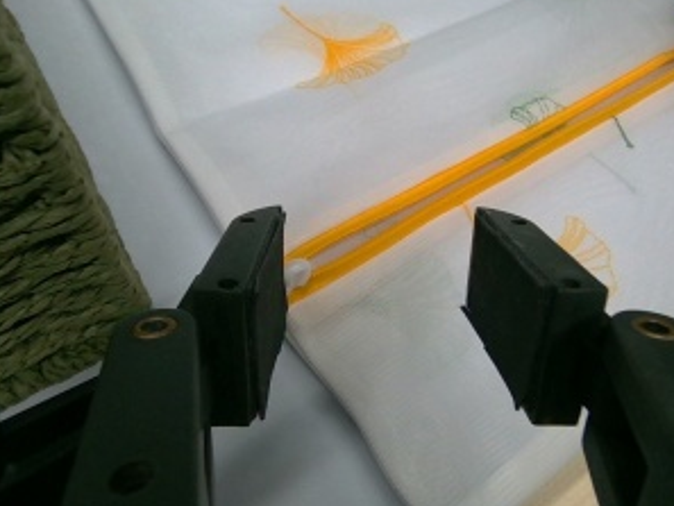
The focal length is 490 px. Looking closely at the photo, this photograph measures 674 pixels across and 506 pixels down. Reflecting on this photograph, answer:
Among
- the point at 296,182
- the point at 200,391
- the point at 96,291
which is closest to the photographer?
the point at 200,391

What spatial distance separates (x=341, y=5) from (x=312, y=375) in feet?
0.528

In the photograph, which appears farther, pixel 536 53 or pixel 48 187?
pixel 536 53

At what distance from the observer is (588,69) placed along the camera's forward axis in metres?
0.212

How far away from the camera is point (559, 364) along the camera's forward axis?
0.258ft

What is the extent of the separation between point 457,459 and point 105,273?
101 mm

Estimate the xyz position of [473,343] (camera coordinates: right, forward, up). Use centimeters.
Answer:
(4.1, 14.8, -2.7)

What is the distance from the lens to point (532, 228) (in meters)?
0.096

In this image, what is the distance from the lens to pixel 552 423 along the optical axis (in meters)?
0.082

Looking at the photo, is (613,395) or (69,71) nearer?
(613,395)

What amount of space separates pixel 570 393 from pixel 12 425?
0.083 m

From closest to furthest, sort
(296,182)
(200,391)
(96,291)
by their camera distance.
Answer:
1. (200,391)
2. (96,291)
3. (296,182)

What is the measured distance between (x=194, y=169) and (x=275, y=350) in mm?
92

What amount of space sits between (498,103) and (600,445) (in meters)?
0.156

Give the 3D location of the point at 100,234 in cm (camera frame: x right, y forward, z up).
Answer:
(-4.6, 9.6, 0.4)

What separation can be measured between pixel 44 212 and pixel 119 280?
0.032 m

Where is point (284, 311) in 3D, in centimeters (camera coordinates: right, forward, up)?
(-1.1, 10.8, -1.3)

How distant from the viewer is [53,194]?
80 millimetres

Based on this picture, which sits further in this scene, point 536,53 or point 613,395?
point 536,53

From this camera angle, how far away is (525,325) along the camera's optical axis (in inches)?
3.24

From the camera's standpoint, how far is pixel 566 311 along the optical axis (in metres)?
0.076

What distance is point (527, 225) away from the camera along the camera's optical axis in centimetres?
9.7

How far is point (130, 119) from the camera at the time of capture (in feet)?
0.572
